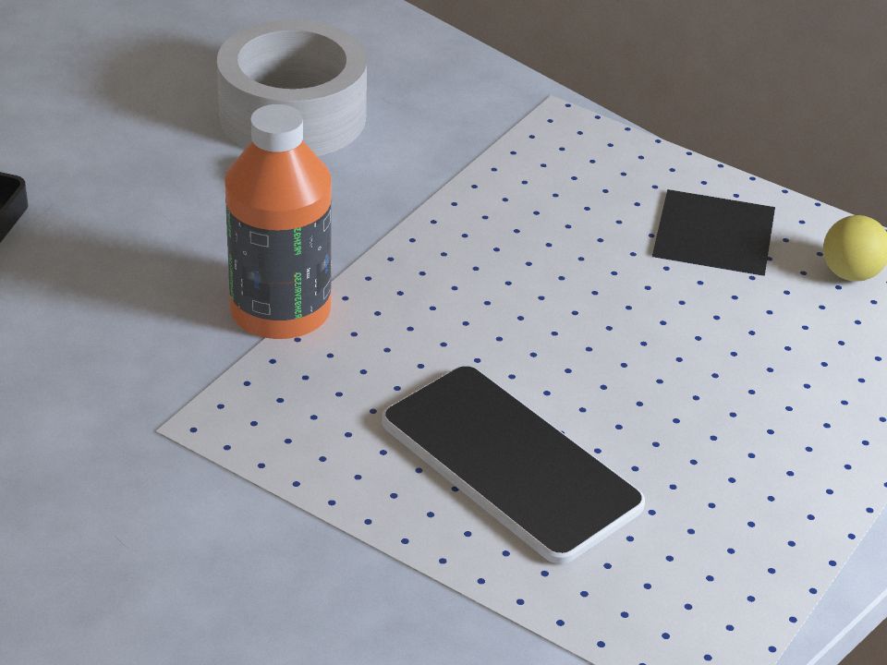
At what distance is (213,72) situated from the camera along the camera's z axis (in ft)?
4.54

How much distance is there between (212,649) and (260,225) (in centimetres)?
26.2

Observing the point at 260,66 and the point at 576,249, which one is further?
the point at 260,66

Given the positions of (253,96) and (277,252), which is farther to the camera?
(253,96)

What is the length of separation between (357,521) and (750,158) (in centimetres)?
70.4

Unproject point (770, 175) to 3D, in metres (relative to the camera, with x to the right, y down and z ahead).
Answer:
(0.280, -0.135, 1.614)

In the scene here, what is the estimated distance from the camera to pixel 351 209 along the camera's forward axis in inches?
49.76

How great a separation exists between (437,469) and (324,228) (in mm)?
164

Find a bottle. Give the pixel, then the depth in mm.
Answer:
[279, 229], 1103 mm

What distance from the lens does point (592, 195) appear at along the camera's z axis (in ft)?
4.22

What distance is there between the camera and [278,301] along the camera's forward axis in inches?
44.82

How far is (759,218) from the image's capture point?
126.8 centimetres

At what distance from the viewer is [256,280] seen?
1131 millimetres

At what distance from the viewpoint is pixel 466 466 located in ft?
3.50

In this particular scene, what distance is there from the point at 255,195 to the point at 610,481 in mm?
264

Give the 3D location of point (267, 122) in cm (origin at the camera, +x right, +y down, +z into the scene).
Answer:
(-10.2, -12.1, 108.7)

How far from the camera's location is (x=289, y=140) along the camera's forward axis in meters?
1.08
